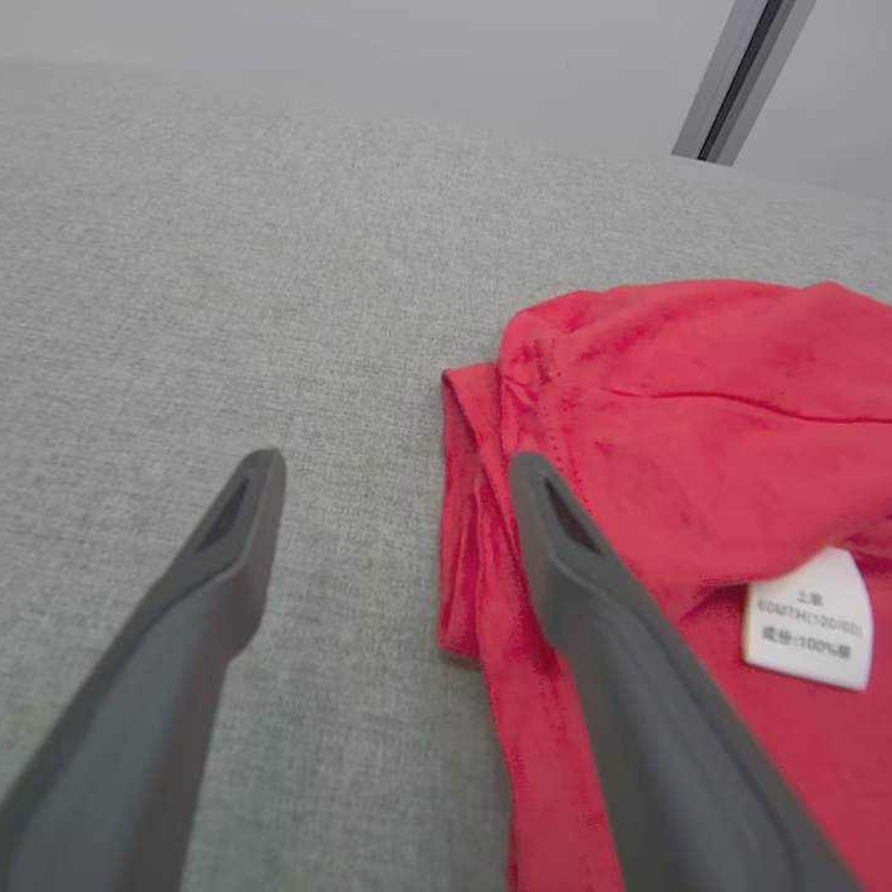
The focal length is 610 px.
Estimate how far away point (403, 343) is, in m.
0.187
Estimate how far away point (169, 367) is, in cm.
16.9
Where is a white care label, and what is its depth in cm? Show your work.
Location: (808, 608)
Opposite edges: (746, 603), (871, 623)
Span in the image = sqrt((871 - 746)^2 + (623 - 603)^2) = 127 px
Actual span ≈ 2.6 cm
Distance = focal length * actual span / span in the image = 610 * 2.6 / 127 = 12.5 cm
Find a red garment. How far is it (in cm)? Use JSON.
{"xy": [769, 423], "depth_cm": 16.1}
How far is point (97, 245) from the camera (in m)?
0.207
